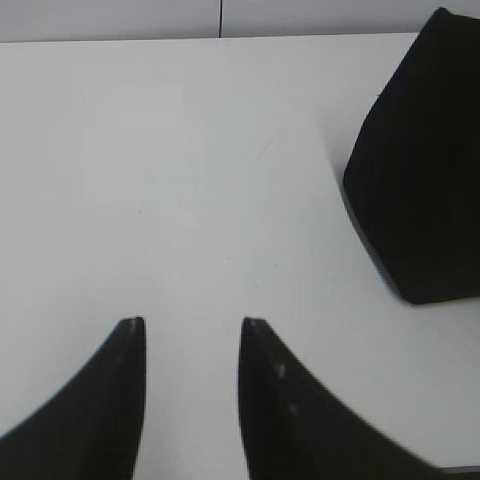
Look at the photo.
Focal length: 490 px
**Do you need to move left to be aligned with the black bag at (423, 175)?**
no

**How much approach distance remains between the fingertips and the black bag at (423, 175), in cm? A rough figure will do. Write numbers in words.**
twenty-four centimetres

